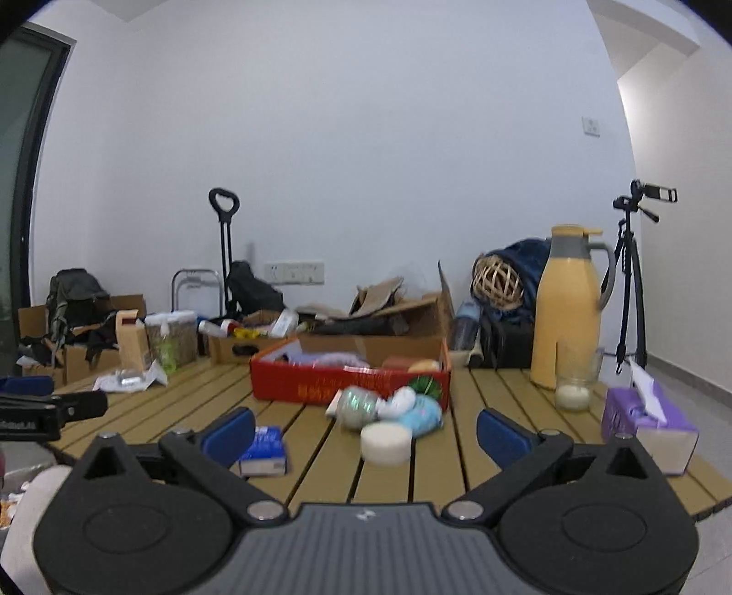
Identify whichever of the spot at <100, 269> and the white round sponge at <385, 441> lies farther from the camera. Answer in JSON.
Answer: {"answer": "spot at <100, 269>"}
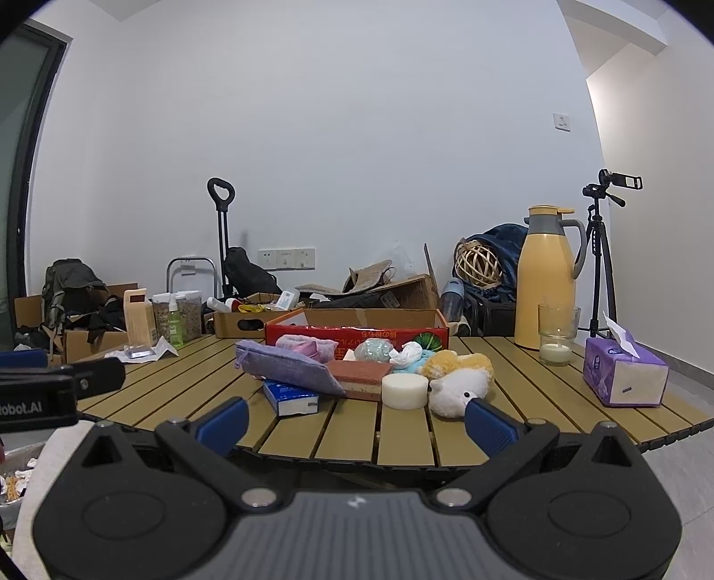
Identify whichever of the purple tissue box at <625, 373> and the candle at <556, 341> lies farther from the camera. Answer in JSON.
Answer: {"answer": "candle"}
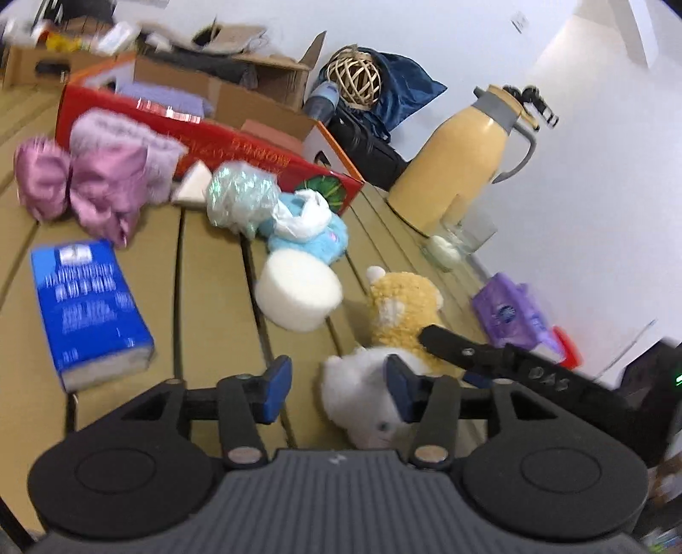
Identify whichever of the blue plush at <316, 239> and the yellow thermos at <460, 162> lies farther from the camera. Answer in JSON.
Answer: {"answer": "yellow thermos"}
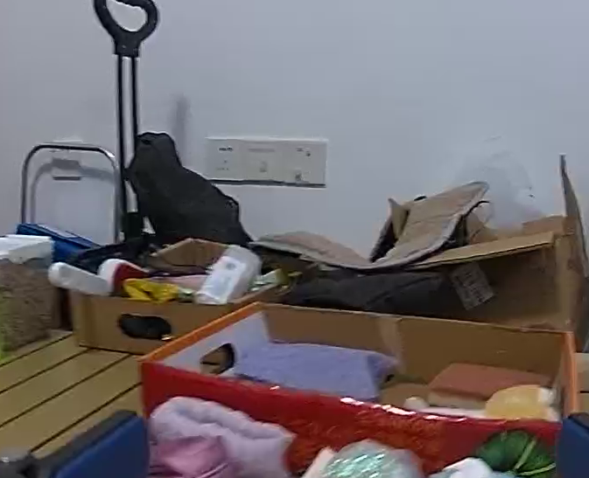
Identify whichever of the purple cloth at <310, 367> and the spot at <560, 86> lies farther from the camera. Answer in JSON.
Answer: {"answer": "spot at <560, 86>"}
